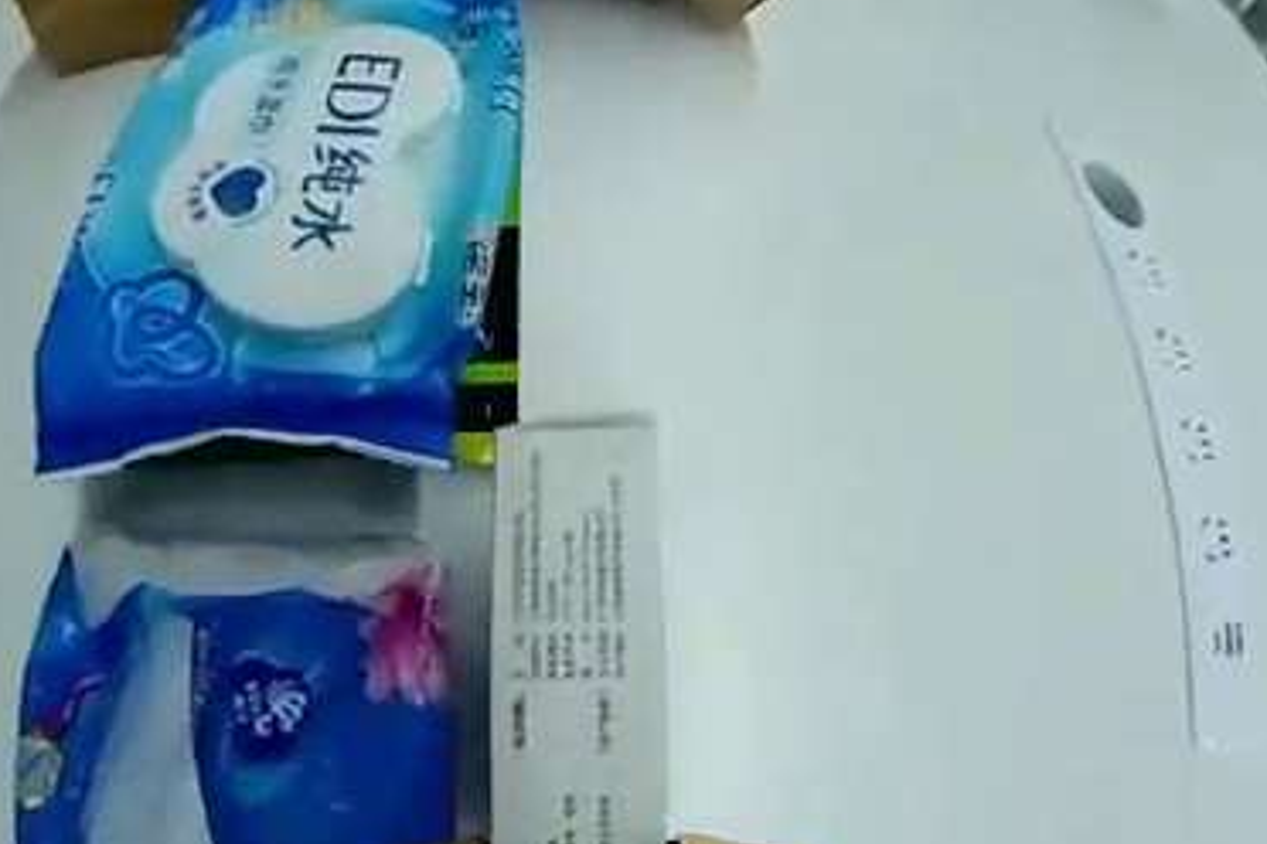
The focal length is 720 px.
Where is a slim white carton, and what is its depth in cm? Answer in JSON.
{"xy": [580, 712], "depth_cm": 11.1}
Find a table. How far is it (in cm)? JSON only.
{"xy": [921, 542], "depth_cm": 19.3}
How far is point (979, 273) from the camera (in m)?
0.220
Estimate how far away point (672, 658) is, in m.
0.178
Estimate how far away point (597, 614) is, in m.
0.112
